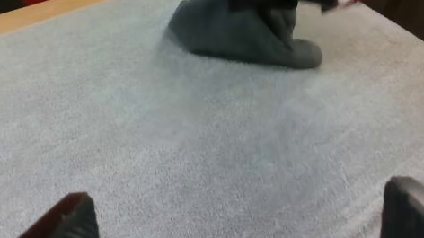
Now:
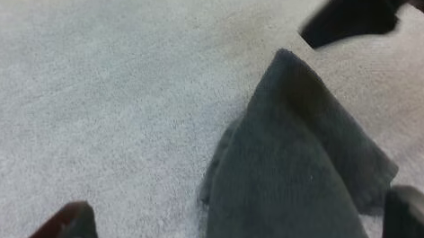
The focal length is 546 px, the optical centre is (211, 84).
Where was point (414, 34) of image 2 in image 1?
[423, 67]
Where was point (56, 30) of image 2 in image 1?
[70, 79]
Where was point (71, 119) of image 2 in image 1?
[87, 167]
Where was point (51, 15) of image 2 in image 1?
[66, 65]
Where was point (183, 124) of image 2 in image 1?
[197, 167]
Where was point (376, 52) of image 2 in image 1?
[386, 86]
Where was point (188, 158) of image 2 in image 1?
[203, 201]
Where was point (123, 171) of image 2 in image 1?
[140, 217]
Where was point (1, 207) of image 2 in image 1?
out of view
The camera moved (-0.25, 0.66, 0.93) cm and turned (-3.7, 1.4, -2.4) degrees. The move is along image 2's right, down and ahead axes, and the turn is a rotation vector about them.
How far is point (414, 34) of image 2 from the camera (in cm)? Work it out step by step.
Same point in image 1: (423, 67)
Lens distortion: small
With the camera's turn undone = (423, 67) rotated by (3.7, -1.4, 2.4) degrees = (410, 40)
Disparity in y = 40 − 34 = 6 px, too small to triangulate
Depth ≈ 65.0 cm
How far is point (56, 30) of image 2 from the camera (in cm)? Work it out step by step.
Same point in image 1: (70, 79)
Lens distortion: small
With the camera's turn undone = (70, 79) rotated by (3.7, -1.4, 2.4) degrees = (56, 37)
Disparity in y = 37 − 30 = 7 px, too small to triangulate
Depth ≈ 56.5 cm
